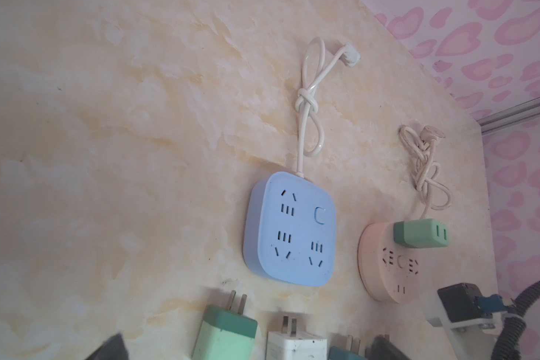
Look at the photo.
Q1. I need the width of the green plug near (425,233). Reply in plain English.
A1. Around 3.2 cm across.

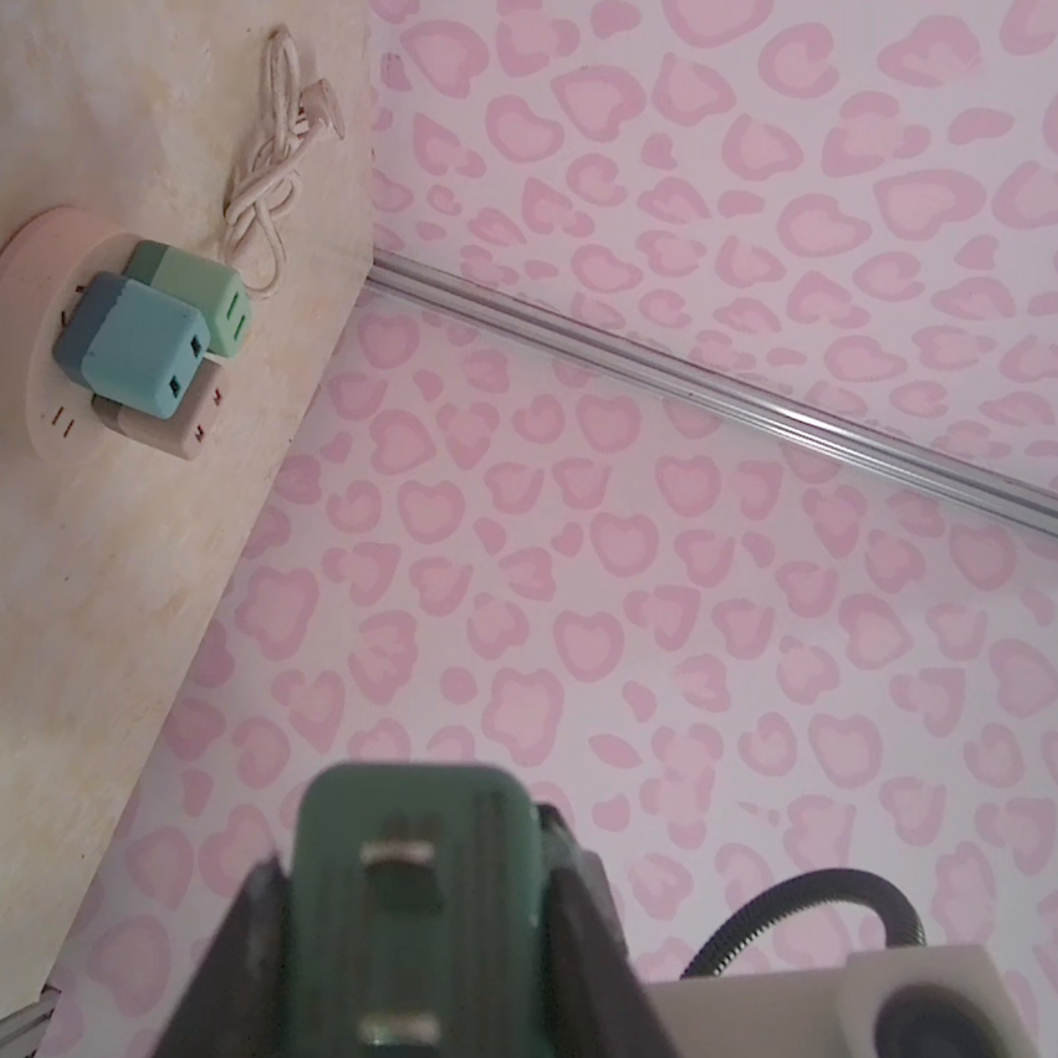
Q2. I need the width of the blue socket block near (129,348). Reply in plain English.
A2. Around 5.1 cm across.

